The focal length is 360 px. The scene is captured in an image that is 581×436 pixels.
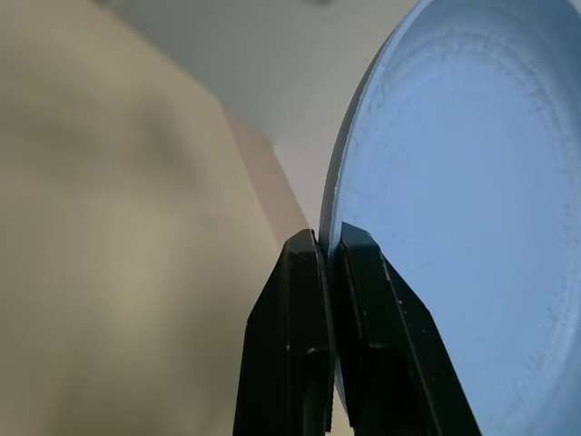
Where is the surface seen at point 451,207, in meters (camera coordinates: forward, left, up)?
(0.137, -0.064, 0.004)

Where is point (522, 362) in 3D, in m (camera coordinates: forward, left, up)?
(0.159, -0.106, -0.065)

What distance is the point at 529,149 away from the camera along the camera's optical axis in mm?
164

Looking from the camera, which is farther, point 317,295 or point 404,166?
point 404,166

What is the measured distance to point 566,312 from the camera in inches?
6.79

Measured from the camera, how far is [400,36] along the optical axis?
0.337 feet

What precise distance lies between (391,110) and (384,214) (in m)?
0.035

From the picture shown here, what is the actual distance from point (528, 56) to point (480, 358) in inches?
5.14

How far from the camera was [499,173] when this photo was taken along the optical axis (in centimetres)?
15.4

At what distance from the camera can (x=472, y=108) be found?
5.60 inches

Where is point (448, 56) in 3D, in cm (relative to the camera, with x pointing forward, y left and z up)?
(13.1, -6.0, 5.9)

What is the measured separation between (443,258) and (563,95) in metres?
0.106

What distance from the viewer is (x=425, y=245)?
5.12 inches

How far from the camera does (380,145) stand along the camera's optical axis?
4.67 inches

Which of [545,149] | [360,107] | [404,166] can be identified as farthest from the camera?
[545,149]

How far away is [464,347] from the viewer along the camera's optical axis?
14.3cm

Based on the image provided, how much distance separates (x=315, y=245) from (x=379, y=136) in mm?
56

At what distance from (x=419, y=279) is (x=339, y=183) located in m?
0.065

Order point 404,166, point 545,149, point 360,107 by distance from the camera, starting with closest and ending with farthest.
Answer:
1. point 360,107
2. point 404,166
3. point 545,149

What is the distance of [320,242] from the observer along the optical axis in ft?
0.284

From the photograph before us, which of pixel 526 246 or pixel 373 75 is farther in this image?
pixel 526 246

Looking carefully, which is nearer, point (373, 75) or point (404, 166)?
point (373, 75)

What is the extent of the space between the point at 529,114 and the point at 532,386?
12.1 cm
